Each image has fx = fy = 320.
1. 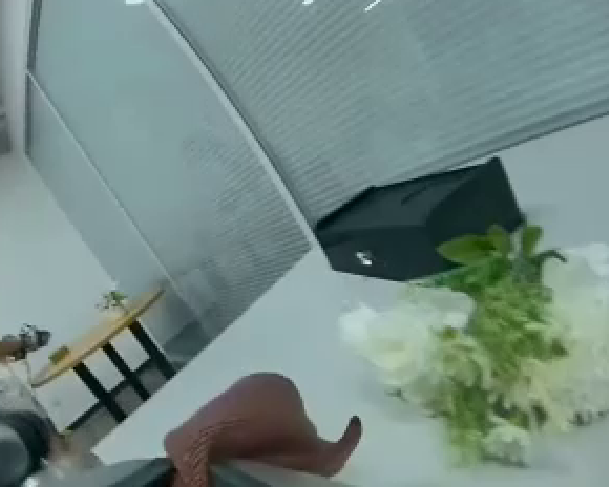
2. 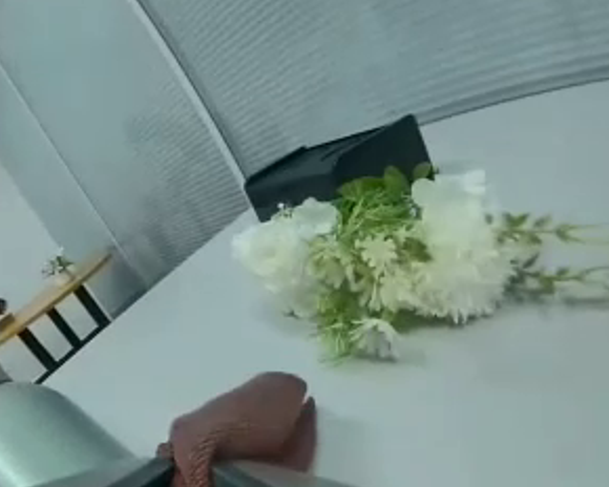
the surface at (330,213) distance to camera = 18.8 cm
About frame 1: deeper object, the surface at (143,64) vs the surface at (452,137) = The surface at (143,64)
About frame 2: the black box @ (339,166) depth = 34.0 cm
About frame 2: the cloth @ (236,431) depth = 9.9 cm
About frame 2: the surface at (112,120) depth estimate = 117.4 cm
